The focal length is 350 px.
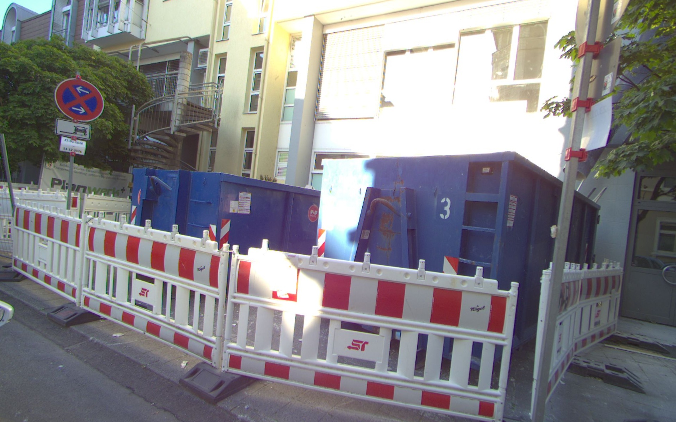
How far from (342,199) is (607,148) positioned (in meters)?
3.05

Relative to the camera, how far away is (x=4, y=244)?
233 inches

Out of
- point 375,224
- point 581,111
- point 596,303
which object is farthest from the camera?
point 596,303

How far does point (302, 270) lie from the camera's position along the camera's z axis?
6.01 m

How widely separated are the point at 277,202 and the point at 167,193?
164cm

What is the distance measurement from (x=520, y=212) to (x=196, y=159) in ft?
41.6

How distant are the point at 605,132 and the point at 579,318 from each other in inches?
126

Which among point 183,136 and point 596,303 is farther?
point 183,136

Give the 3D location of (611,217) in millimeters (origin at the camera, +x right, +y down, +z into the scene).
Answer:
(5796, -56, 7417)

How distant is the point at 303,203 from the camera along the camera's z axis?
5.86m

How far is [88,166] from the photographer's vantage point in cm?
1033

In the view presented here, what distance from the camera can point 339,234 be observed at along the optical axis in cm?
435

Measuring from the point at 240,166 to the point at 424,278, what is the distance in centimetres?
1075

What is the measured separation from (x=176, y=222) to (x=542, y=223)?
4.69 meters

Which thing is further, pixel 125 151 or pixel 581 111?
pixel 125 151

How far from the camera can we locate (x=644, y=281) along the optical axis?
7215 mm

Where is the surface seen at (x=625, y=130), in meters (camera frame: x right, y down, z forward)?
(1.26, -0.38, 1.53)

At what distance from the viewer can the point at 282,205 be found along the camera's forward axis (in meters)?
5.47

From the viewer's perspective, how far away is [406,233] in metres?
3.52

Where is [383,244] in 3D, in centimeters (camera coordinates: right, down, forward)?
(49, 26, 392)

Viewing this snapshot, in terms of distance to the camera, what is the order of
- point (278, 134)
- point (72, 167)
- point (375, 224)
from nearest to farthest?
point (375, 224), point (72, 167), point (278, 134)

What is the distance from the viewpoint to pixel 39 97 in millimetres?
8489

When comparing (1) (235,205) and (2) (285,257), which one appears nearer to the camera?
(1) (235,205)
